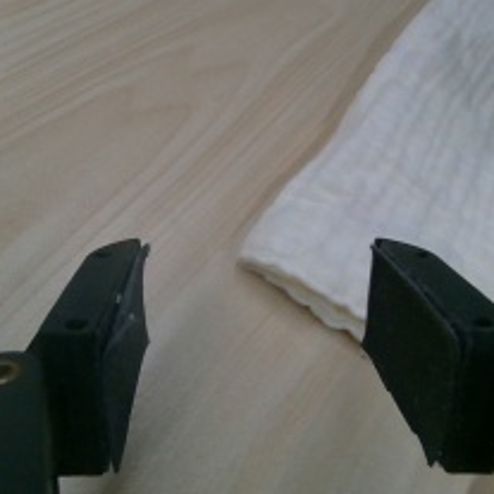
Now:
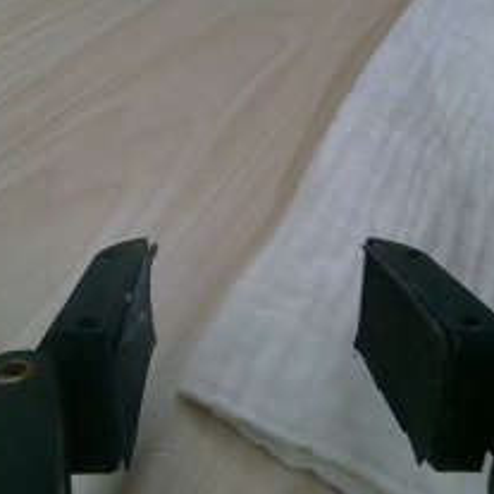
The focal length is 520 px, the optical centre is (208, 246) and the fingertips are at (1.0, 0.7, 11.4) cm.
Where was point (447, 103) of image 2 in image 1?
[472, 69]
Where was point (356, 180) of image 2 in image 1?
[393, 114]
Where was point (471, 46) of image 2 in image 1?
out of view
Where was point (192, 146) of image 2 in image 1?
[249, 83]
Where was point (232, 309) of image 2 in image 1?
[285, 200]
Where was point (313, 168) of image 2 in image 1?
[355, 105]
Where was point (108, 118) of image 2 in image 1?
[178, 55]
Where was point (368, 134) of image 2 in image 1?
[403, 83]
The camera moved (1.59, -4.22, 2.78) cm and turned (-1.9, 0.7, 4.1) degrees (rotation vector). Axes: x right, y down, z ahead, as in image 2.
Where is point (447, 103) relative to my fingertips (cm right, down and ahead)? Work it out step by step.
Match in image 1: (472, 69)
Lens distortion: small
With the camera's turn undone = (472, 69) rotated by (1.9, -0.7, -4.1) degrees = (453, 32)
Shift in y = 32 - 103 = -71 px
Pixels from centre = 32 - 246 = -214 px
Depth = (focal length · move down - pixels from centre · move ahead) / shift = (520 · (-4.22) - (-214) · 2.78) / (-71) = (-2194.4 - (-594.92)) / (-71) = -1599.48 / (-71) = 22.5 cm
Right of the camera = (x - centre x) · depth / focal length = (447 - 208) · 22.5 / 520 = 10.3 cm
Down from the camera = (y - centre y) · depth / focal length = (103 - 246) · 22.5 / 520 = -6.2 cm
From the fingertips = (right, down, depth) - fingertips = (10.3, -6.2, 22.5) - (1.0, 0.7, 11.4) = (9.3, -6.9, 11.1) cm
Would the fingertips close on that exact spot? no
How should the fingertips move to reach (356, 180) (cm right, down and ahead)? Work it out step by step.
Match in image 1: (393, 114)
Lens distortion: small
With the camera's turn undone = (393, 114) rotated by (1.9, -0.7, -4.1) degrees = (377, 83)
Shift in y = 83 - 180 = -97 px
Pixels from centre = 83 - 246 = -163 px
Depth = (focal length · move down - pixels from centre · move ahead) / shift = (520 · (-4.22) - (-163) · 2.78) / (-97) = (-2194.4 - (-453.14)) / (-97) = -1741.26 / (-97) = 18.0 cm
Right of the camera = (x - centre x) · depth / focal length = (356 - 208) · 18.0 / 520 = 5.1 cm
Down from the camera = (y - centre y) · depth / focal length = (180 - 246) · 18.0 / 520 = -2.3 cm
From the fingertips = (right, down, depth) - fingertips = (5.1, -2.3, 18.0) - (1.0, 0.7, 11.4) = (4.1, -3.0, 6.6) cm
Would the fingertips close on that exact spot? no
